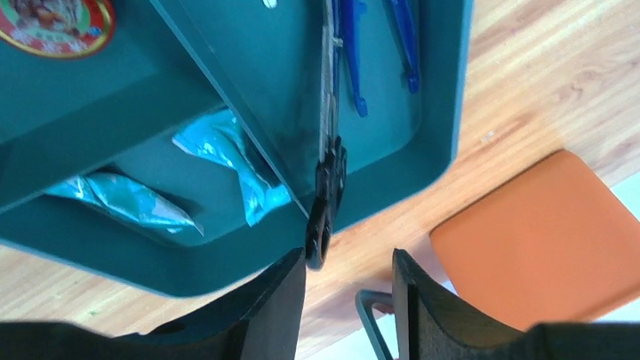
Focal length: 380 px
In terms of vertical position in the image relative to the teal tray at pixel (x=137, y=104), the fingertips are further down.
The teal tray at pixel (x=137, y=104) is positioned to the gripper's left.
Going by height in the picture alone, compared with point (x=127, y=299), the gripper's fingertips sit higher.
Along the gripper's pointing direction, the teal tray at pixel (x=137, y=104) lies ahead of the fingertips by 1.4 centimetres.
